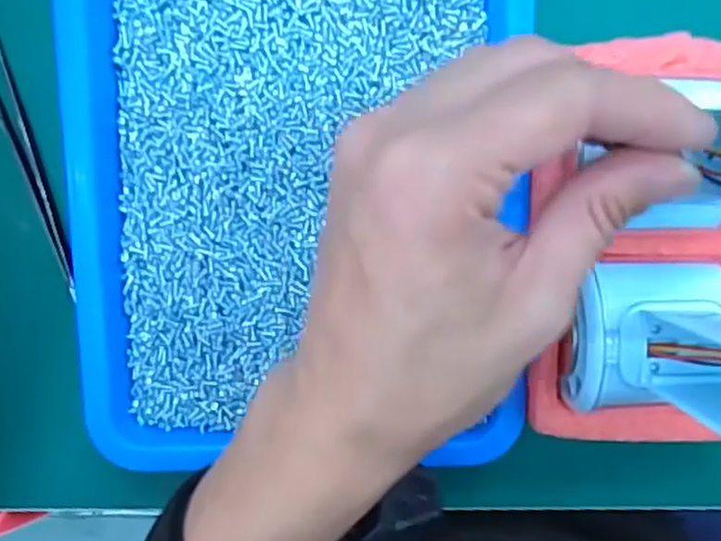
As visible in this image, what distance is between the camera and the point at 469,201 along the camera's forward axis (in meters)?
0.141

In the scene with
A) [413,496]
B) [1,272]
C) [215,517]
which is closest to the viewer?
[215,517]

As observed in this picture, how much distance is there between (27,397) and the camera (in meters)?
0.357

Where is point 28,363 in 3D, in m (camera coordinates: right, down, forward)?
(-0.169, 0.048, 0.357)

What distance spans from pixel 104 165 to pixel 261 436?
13.6cm

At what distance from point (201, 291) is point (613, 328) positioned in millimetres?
158

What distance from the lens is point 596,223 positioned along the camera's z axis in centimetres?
16.2

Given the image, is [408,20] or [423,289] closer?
[423,289]

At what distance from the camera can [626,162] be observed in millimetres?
162

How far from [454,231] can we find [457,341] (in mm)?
26

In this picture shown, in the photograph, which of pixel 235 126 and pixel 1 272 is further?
pixel 1 272

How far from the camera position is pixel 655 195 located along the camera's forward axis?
162mm

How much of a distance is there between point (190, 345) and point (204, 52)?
0.116 m

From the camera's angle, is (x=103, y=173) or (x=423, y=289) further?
(x=103, y=173)

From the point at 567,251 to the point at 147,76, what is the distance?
0.188 metres

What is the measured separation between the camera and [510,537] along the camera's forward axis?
0.349 meters

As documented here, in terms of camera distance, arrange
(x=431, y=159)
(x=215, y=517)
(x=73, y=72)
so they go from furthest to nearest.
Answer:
(x=73, y=72)
(x=215, y=517)
(x=431, y=159)

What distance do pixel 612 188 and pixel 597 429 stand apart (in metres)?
0.123

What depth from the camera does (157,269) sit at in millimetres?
280

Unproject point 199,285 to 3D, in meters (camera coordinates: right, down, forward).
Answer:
(-0.065, 0.006, 0.280)

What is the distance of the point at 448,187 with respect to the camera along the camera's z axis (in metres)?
0.138

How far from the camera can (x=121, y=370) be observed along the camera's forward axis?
0.279 m

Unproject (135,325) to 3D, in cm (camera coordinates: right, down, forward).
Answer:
(-9.1, 2.3, 28.3)
